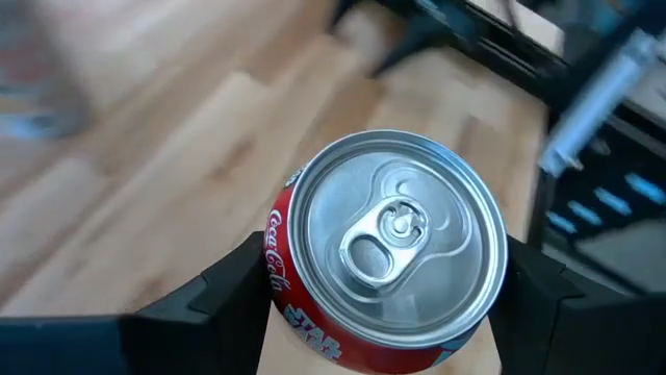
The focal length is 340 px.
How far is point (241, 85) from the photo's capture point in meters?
0.324

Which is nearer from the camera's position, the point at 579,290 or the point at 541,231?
the point at 579,290

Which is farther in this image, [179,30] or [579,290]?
[179,30]

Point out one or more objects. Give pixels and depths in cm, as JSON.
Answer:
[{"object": "red can", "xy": [390, 250], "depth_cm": 8.2}]

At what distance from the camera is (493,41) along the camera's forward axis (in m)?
0.459

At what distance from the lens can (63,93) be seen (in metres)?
0.232

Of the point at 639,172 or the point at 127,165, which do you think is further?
the point at 639,172

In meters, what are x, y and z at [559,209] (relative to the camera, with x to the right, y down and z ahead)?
(0.368, 0.032, 0.549)

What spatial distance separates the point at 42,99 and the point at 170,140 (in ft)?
0.273

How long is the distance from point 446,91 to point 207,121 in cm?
27.7

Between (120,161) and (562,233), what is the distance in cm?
65.4

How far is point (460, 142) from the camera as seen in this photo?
373mm

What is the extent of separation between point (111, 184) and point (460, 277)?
0.850 feet

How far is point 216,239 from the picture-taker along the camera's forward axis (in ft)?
0.829

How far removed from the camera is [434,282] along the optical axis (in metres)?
0.083

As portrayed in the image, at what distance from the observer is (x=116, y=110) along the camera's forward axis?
27.6cm

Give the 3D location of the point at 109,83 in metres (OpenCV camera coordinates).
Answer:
(-0.193, -0.091, 0.285)

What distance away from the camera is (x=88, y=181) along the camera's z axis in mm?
246
